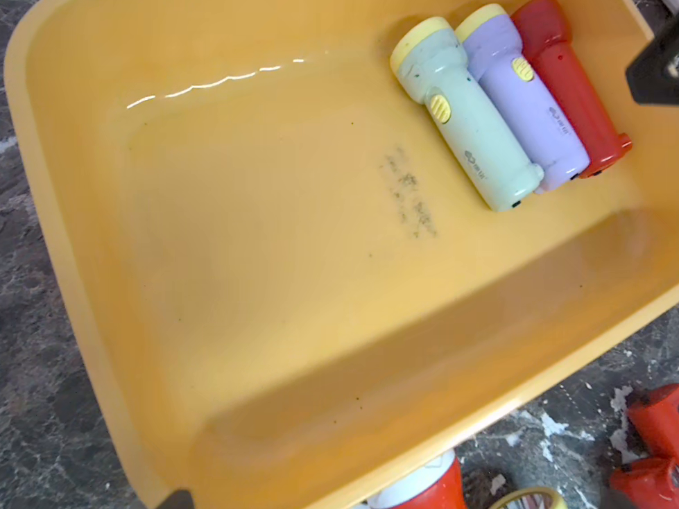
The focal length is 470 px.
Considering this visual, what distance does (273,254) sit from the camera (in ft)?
0.901

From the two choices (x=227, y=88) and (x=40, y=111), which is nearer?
(x=40, y=111)

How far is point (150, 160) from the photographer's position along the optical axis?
0.280 m

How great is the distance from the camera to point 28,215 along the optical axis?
10.57 inches

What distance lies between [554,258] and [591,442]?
11.0 cm

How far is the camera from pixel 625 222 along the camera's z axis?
1.026 feet

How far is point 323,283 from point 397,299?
0.044 meters

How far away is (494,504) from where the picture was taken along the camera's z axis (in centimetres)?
24.9

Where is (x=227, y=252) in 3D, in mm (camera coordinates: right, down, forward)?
(-61, -1, 271)

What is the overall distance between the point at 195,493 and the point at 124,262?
4.68 inches

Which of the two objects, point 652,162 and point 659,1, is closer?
point 652,162

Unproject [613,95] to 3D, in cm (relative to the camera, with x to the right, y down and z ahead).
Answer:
(18.9, -10.3, 29.8)

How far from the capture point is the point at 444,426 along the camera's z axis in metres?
0.195

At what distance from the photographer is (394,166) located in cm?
30.1

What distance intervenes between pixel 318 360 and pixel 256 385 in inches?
1.35

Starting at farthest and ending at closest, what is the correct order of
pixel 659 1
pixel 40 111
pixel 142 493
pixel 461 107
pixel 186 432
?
pixel 659 1, pixel 461 107, pixel 186 432, pixel 40 111, pixel 142 493

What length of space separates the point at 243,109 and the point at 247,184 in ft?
0.155

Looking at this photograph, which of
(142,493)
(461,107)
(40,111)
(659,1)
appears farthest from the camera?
(659,1)

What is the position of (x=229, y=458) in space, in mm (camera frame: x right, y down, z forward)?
(-53, 94, 241)

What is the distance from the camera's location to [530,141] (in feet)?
0.938

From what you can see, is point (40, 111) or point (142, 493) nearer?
point (142, 493)

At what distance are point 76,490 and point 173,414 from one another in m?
0.050

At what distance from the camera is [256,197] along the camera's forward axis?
11.12 inches
